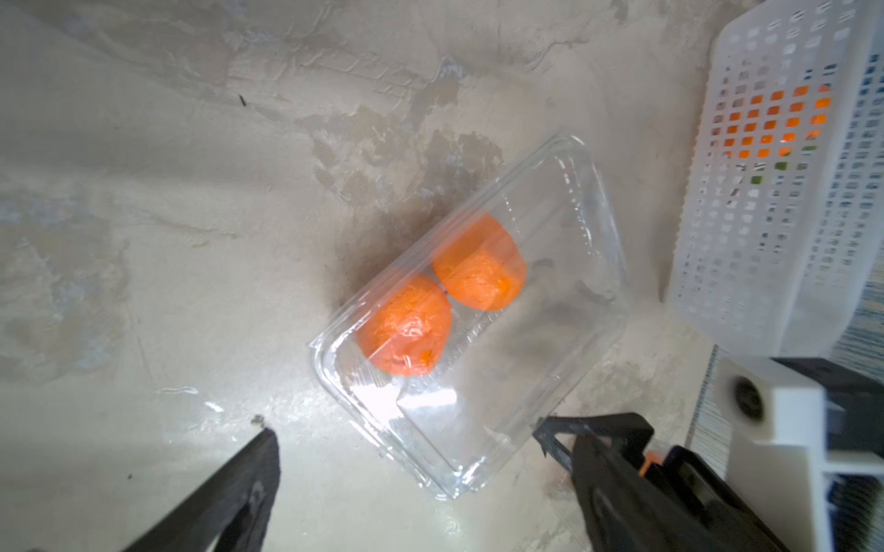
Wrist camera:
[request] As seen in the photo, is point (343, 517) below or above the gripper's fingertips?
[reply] Below.
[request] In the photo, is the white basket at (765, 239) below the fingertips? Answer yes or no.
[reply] No.
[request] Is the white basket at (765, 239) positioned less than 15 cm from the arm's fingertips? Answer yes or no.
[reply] No.
